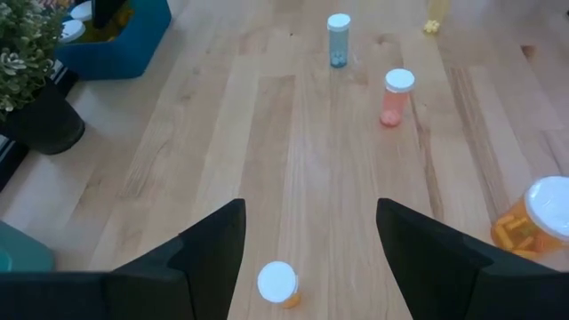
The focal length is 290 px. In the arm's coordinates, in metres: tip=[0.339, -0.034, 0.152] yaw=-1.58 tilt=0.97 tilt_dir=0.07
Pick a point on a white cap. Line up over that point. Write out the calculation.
White cap: at (277, 284)
Spot straight below the gripper: (322, 295)
Offset right in the image ~ -0.028 m
Offset up in the image ~ -0.003 m
Image right, in the arm's axes = (cos(yaw), sin(yaw)) = (cos(-1.58), sin(-1.58)) = (-0.009, -1.000)
Image up, in the arm's axes = (-sin(yaw), cos(yaw)) = (1.000, -0.009)
Move = offset right * image right + offset up * image up = -0.028 * (-0.009, -1.000) + (-0.003) * (1.000, -0.009) = (-0.003, 0.028) m
Goal = tip + move = (0.339, -0.034) + (-0.003, 0.028) = (0.336, -0.006) m
Distance to move = sqrt((-0.003)**2 + 0.028**2) = 0.028 m
Lined up before moving (within 0.02 m)? 0.028 >= 0.02, so no
